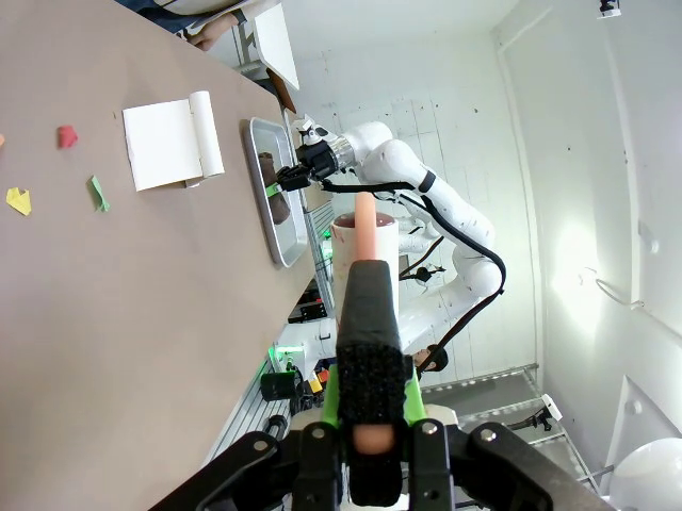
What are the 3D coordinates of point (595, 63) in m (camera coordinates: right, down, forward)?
(1.711, -1.335, 1.964)

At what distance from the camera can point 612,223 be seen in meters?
2.27

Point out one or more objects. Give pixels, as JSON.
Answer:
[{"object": "pinkish strip", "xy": [364, 218]}]

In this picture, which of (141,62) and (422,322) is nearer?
(141,62)

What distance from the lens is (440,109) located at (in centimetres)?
364.6

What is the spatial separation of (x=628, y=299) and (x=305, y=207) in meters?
2.26

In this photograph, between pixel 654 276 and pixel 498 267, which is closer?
pixel 498 267

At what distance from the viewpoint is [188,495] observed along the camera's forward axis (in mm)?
72

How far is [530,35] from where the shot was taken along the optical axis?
2696mm

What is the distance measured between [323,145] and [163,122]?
1.625ft

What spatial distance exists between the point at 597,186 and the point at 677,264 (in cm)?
95.2

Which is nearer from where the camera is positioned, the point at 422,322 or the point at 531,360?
the point at 422,322

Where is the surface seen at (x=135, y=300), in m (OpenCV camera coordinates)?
(-0.219, 0.042, 0.373)

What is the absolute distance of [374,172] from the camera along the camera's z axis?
88.2cm

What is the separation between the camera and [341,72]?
12.050 feet

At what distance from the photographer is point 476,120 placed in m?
3.61

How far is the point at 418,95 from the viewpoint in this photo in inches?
143.39

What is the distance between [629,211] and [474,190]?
6.119ft
